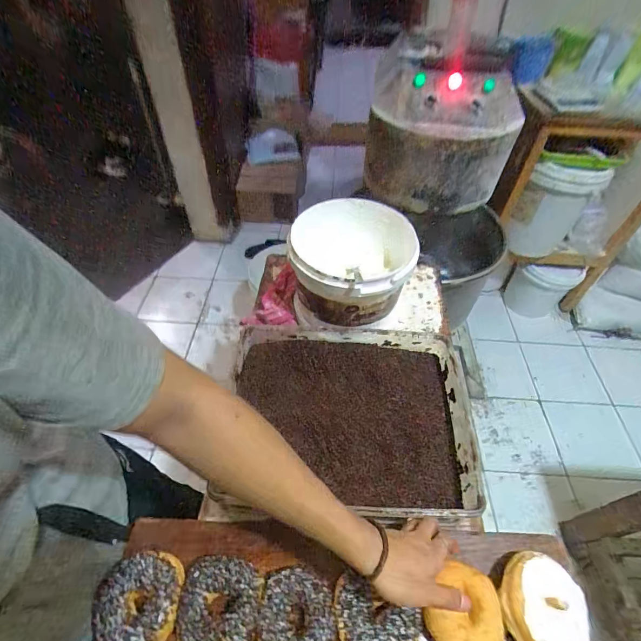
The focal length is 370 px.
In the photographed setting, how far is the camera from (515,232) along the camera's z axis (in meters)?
1.642

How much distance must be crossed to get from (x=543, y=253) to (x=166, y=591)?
1.886 m

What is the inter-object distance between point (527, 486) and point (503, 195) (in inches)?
44.77

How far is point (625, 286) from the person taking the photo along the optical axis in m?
1.835

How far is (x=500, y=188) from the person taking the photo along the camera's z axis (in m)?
1.495

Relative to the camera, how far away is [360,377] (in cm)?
61.7

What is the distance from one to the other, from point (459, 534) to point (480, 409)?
1.168 m

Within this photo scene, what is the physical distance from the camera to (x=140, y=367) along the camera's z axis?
256mm

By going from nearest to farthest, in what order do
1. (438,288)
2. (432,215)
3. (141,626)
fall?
(141,626)
(438,288)
(432,215)

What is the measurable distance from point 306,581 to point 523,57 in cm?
188.2

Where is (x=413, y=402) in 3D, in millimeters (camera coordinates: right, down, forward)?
(151, 134, 595)

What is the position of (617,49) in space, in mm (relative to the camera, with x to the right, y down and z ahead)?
(1101, -1002, 1358)

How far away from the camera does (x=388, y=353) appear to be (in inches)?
25.64

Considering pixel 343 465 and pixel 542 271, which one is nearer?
pixel 343 465

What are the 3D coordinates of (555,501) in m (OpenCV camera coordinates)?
(0.856, 0.658, 1.333)

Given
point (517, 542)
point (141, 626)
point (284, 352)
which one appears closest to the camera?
point (141, 626)

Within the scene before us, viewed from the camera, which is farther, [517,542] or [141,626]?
[517,542]

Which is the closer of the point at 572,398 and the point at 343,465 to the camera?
the point at 343,465

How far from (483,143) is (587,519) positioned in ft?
3.758

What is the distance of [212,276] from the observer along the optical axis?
80.79 inches

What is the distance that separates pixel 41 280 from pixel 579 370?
2103 mm

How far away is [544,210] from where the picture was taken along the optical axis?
60.17 inches

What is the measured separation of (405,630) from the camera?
40.1 cm
